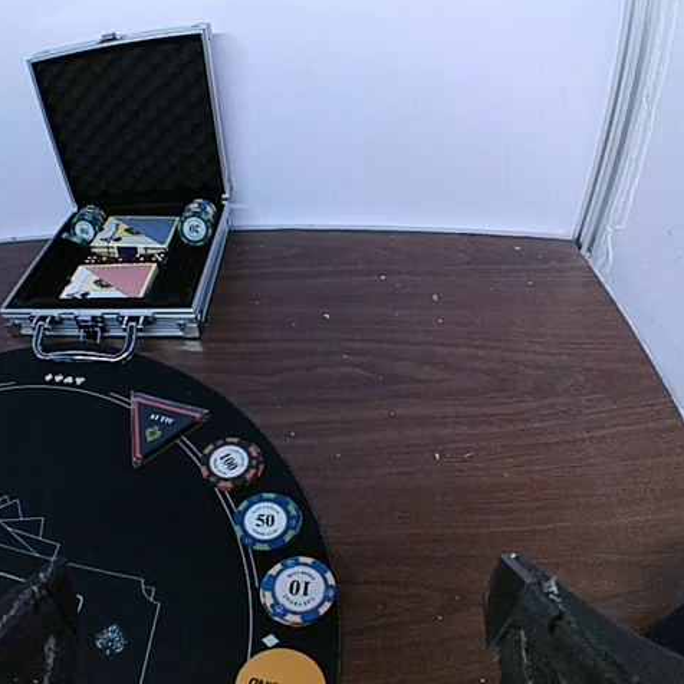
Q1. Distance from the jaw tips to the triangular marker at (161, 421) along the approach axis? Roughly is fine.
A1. Approximately 24 centimeters.

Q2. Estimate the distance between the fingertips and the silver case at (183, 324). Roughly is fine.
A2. About 35 centimeters from the silver case at (183, 324).

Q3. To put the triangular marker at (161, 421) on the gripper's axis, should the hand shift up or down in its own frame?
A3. Go down.

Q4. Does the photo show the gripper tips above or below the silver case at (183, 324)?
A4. The gripper tips appear below the silver case at (183, 324) in the photo.

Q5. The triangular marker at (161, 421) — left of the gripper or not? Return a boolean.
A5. true

